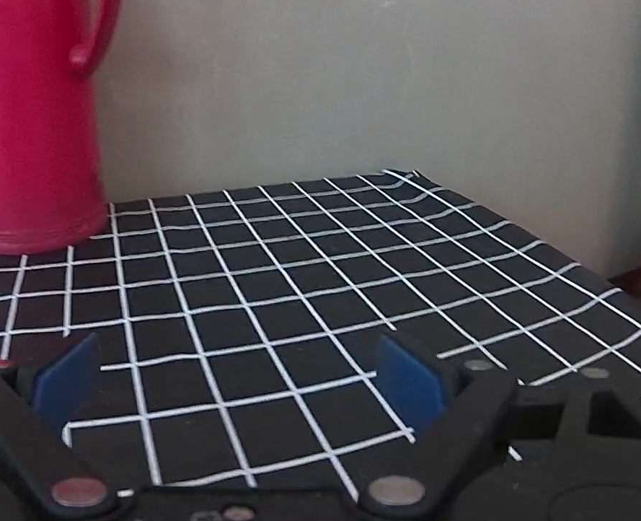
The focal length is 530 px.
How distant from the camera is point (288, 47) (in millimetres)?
532

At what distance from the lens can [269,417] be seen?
0.251 m

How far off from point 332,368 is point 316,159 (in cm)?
35.0

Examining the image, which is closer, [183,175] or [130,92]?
[130,92]

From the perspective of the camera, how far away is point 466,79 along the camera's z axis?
639mm

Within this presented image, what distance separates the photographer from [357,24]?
1.815 feet

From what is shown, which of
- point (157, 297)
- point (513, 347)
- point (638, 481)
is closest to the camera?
point (638, 481)

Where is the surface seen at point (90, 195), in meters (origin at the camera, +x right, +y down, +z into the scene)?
(-0.192, -0.053, 0.419)

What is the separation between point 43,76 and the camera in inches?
13.74

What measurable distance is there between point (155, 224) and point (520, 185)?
531 mm

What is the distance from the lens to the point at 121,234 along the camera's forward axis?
43.5 cm

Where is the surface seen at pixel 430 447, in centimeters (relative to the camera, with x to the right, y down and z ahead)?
(1.6, 2.6, 7.1)

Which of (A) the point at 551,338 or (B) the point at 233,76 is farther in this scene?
(B) the point at 233,76

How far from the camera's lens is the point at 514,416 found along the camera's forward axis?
89 mm

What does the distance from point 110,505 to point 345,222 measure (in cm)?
43.1

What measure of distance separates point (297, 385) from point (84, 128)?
0.274 meters

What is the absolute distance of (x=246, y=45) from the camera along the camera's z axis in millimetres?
514
